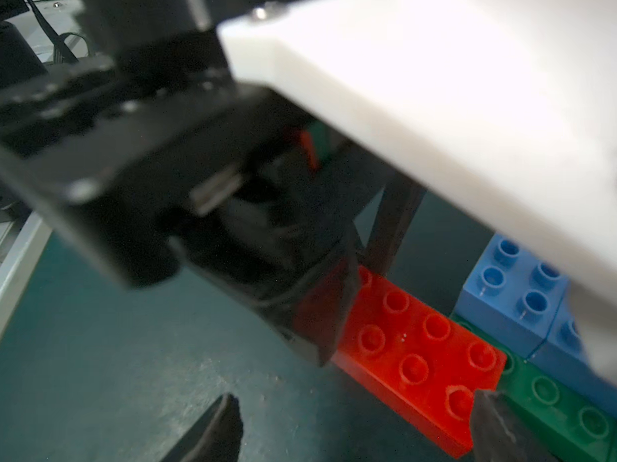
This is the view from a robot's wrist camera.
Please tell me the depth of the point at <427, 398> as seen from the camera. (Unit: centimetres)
I'd say 12.2 cm.
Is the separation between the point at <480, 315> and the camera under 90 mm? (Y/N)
N.
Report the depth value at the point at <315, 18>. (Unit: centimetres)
Its depth is about 4.9 cm.
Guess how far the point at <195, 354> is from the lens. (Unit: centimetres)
Its depth is about 17.0 cm.
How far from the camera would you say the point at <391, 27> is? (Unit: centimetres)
4.6 cm, roughly.
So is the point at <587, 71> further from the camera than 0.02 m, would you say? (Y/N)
Y.
